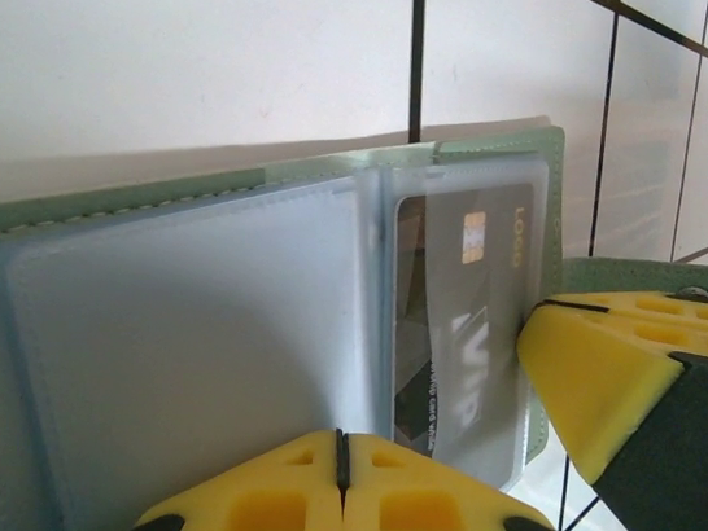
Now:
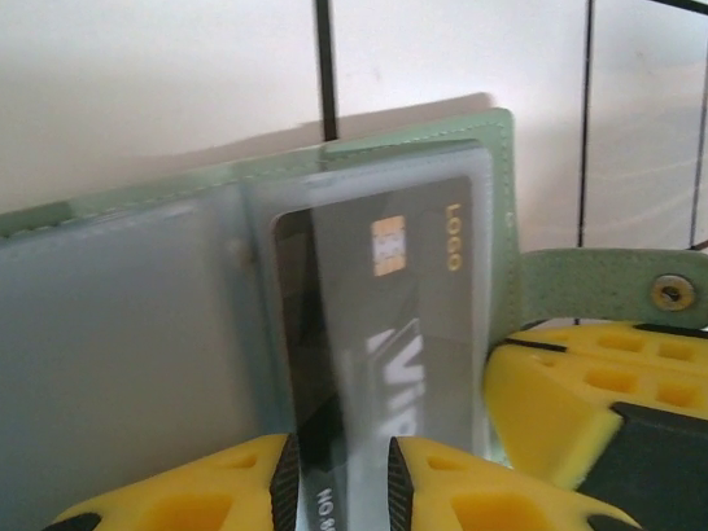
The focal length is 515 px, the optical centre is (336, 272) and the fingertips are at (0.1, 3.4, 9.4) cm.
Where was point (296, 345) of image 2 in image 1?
[402, 318]
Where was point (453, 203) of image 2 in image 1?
[520, 206]
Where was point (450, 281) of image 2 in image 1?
[512, 276]
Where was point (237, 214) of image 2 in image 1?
[375, 193]
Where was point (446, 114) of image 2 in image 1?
[511, 127]
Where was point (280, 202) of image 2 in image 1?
[405, 187]
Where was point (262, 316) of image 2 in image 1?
[381, 290]
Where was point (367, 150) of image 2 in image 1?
[466, 151]
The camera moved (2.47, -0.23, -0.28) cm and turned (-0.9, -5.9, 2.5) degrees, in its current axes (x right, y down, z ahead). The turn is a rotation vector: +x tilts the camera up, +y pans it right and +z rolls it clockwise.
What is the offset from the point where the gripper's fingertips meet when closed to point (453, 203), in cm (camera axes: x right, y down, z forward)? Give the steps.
Match in image 1: (520, 206)
Lens distortion: small
Without the rotation = (520, 206) rotated by (0.9, 5.9, -2.5) degrees = (579, 185)
Shift in x = 579 - 453 = 126 px
Pixels from centre = 579 - 336 = 243 px
Depth = (focal length * move right - pixels from centre * move ahead) / shift = (515 * 2.47 - 243 * (-0.28)) / 126 = (1272.05 - (-68.04)) / 126 = 1340.09 / 126 = 10.6 cm
Right of the camera = (x - centre x) * depth / focal length = (453 - 336) * 10.6 / 515 = 2.4 cm
Down from the camera = (y - centre y) * depth / focal length = (203 - 272) * 10.6 / 515 = -1.4 cm
From the fingertips = (right, down, depth) - fingertips = (2.4, -1.4, 10.6) - (0.1, 3.4, 9.4) = (2.3, -4.8, 1.2) cm
Between the fingers? no
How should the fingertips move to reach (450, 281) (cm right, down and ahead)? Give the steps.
Match in image 1: (512, 276)
Lens distortion: small
Without the rotation = (512, 276) rotated by (0.9, 5.9, -2.5) degrees = (573, 259)
Shift in x = 573 - 450 = 123 px
Pixels from centre = 573 - 336 = 237 px
Depth = (focal length * move right - pixels from centre * move ahead) / shift = (515 * 2.47 - 237 * (-0.28)) / 123 = (1272.05 - (-66.36)) / 123 = 1338.41 / 123 = 10.9 cm
Right of the camera = (x - centre x) * depth / focal length = (450 - 336) * 10.9 / 515 = 2.4 cm
Down from the camera = (y - centre y) * depth / focal length = (281 - 272) * 10.9 / 515 = 0.2 cm
From the fingertips = (right, down, depth) - fingertips = (2.4, 0.2, 10.9) - (0.1, 3.4, 9.4) = (2.3, -3.2, 1.5) cm
Between the fingers? no
